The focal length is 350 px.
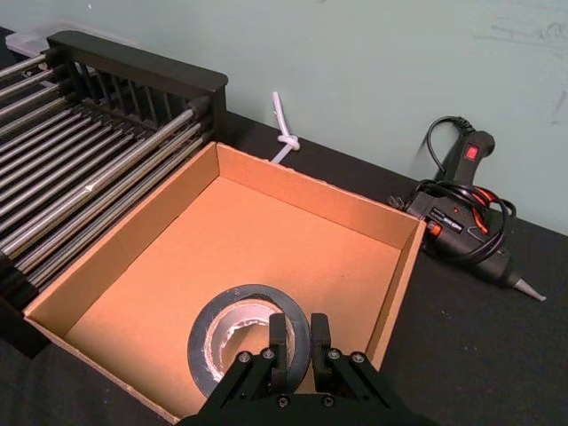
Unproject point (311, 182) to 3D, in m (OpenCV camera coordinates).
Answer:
(0.021, -0.031, 0.301)

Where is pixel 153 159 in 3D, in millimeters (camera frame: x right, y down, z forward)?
(-103, -46, 270)

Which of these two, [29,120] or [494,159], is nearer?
[494,159]

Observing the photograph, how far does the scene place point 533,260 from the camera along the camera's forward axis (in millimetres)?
298

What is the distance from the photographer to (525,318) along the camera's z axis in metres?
0.261

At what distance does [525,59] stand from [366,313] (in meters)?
0.226

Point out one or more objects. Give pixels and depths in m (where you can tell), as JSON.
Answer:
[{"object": "silver tape", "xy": [208, 342]}, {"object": "box floor", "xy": [231, 240], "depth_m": 0.298}]

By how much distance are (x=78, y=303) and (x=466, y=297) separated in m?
0.286

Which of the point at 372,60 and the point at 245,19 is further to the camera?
the point at 245,19

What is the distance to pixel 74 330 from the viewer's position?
24.0 cm

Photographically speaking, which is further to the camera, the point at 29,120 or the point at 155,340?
the point at 29,120

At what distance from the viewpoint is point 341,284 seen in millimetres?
273

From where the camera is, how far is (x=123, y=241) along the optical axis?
0.259m

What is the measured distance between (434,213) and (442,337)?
0.095 m

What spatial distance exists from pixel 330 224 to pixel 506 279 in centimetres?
14.5

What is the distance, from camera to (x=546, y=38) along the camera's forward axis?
0.247 meters

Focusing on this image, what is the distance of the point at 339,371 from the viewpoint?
5.69 inches

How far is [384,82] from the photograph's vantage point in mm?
325
